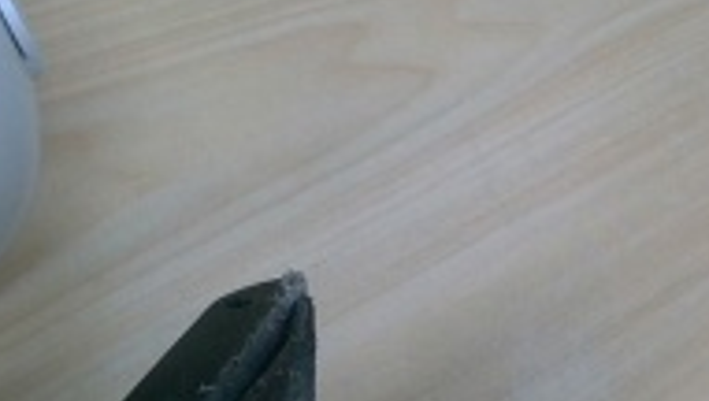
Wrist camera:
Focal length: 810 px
From the viewpoint, the spot at (246, 12) is farther than the spot at (621, 399) by approximately 3.8 centimetres.
When the spot at (135, 284) and the spot at (465, 157) are compared by distance to the camera, the closer is the spot at (135, 284).
From the viewpoint of this photo, the spot at (116, 109) is 20.4 centimetres away.
The spot at (46, 146) and the spot at (246, 12) are 6.2 centimetres apart.
A string stretched from the spot at (465, 157) to the spot at (135, 284) would measure 8.7 centimetres.
The picture puts the spot at (168, 328) at a depth of 17.9 centimetres.
